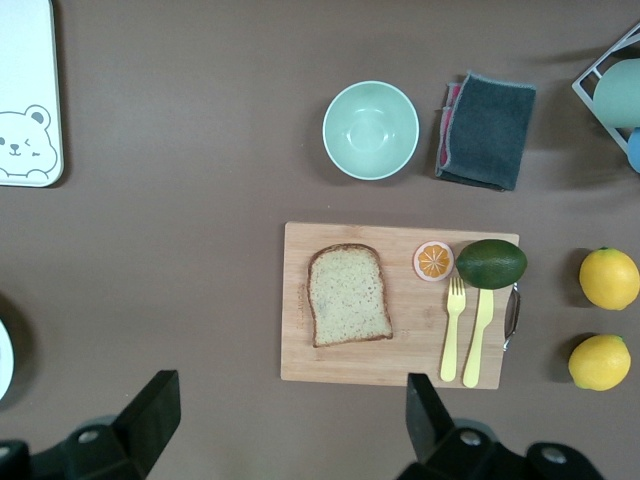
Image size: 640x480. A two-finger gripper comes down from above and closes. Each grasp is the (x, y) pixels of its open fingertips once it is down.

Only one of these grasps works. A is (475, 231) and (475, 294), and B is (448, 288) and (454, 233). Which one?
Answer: A

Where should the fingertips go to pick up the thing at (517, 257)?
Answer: [[485, 293], [490, 231]]

